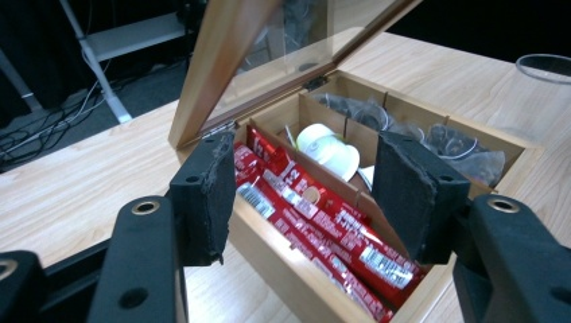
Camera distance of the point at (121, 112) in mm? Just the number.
1653
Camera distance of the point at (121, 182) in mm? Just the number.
344
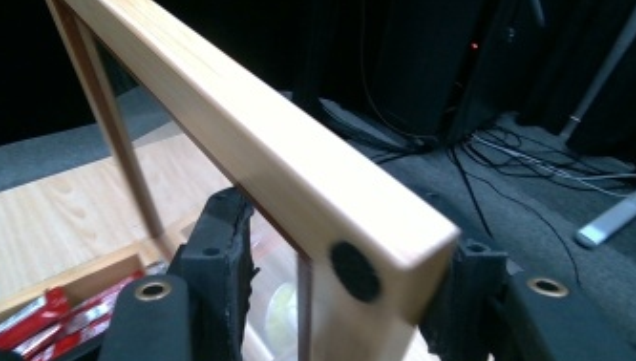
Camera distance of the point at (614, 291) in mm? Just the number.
1328
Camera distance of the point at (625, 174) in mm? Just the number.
1761
